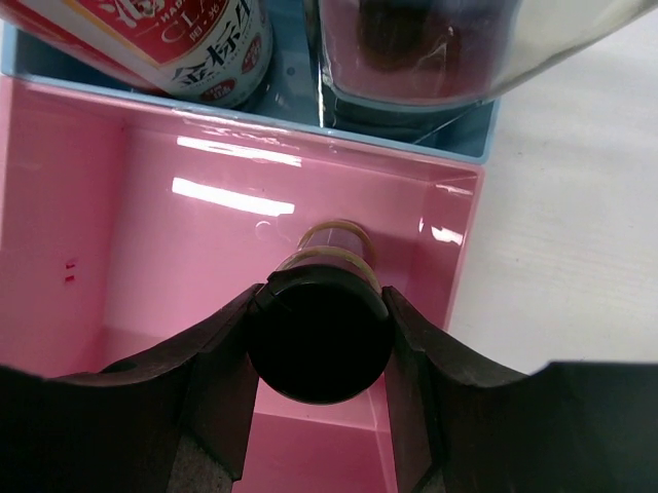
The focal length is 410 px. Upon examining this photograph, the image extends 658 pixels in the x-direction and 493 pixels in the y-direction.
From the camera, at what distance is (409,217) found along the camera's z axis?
0.213 m

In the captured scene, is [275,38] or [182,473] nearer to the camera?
[182,473]

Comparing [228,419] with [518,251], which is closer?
[228,419]

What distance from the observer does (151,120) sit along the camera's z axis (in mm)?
163

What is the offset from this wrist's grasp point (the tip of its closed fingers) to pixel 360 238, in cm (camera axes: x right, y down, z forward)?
(1.7, -2.1, 5.3)

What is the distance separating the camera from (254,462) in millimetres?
186

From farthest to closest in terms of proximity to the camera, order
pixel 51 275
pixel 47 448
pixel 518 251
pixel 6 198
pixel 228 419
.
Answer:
pixel 518 251 > pixel 51 275 > pixel 6 198 > pixel 228 419 > pixel 47 448

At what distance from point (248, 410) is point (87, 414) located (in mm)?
74

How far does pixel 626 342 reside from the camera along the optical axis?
0.229 metres

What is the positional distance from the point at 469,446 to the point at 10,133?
0.543ft

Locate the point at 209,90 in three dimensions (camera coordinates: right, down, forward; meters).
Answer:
(-0.047, -0.056, 0.148)

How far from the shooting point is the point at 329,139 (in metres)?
0.142

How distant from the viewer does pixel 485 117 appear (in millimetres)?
142

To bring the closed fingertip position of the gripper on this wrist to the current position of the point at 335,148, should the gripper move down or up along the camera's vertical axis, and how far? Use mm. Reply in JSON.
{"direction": "up", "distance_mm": 55}

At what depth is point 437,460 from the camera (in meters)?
0.065

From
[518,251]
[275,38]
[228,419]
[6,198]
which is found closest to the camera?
[228,419]

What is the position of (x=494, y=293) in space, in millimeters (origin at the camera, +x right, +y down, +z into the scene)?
(87, 28, 223)

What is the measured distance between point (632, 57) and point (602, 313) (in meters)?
0.139

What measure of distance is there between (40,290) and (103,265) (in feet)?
0.145

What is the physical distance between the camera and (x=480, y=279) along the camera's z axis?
0.730 ft

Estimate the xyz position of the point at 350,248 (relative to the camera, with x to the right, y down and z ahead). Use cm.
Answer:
(0.5, 0.2, 16.2)

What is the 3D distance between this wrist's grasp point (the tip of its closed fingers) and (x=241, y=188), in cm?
8.9

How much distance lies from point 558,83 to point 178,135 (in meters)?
0.199

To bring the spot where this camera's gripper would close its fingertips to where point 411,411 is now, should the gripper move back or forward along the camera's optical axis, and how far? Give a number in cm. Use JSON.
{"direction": "back", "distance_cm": 6.9}

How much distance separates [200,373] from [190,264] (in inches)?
5.78

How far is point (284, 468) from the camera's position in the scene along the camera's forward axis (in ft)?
0.609

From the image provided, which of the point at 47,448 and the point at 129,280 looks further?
the point at 129,280
